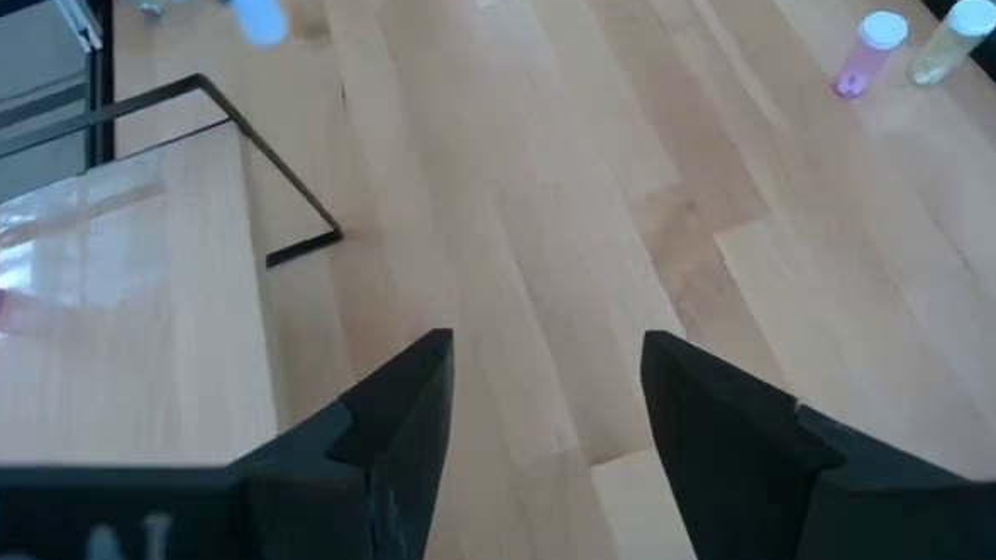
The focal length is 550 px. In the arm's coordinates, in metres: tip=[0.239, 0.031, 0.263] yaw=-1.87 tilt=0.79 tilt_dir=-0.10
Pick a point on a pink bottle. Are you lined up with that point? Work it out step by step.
Pink bottle: at (881, 31)
Going straight down, the gripper lands at: (588, 456)
Error right in the image ≈ 0.218 m
Error up in the image ≈ 0.267 m
Image right, in the arm's axes = (cos(yaw), sin(yaw)) = (cos(-1.87), sin(-1.87)) = (-0.295, -0.956)
Image up, in the arm's axes = (-sin(yaw), cos(yaw)) = (0.956, -0.295)
Move = error right × image right + error up × image up = 0.218 × (-0.295, -0.956) + 0.267 × (0.956, -0.295) = (0.191, -0.287) m
Target = tip + move = (0.239, 0.031) + (0.191, -0.287) = (0.430, -0.256) m
Distance to move = √(0.191² + (-0.287)²) = 0.345 m
Lined up (within 0.02 m)? 0.345 ≥ 0.02, so no
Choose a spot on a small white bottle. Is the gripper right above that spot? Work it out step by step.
Small white bottle: at (973, 19)
Going straight down, the gripper lands at: (588, 456)
Error right in the image ≈ 0.273 m
Error up in the image ≈ 0.267 m
Image right, in the arm's axes = (cos(yaw), sin(yaw)) = (cos(-1.87), sin(-1.87)) = (-0.295, -0.956)
Image up, in the arm's axes = (-sin(yaw), cos(yaw)) = (0.956, -0.295)
Move = error right × image right + error up × image up = 0.273 × (-0.295, -0.956) + 0.267 × (0.956, -0.295) = (0.175, -0.340) m
Target = tip + move = (0.239, 0.031) + (0.175, -0.340) = (0.414, -0.309) m
Distance to move = √(0.175² + (-0.340)²) = 0.382 m
Lined up (within 0.02 m)? 0.382 ≥ 0.02, so no
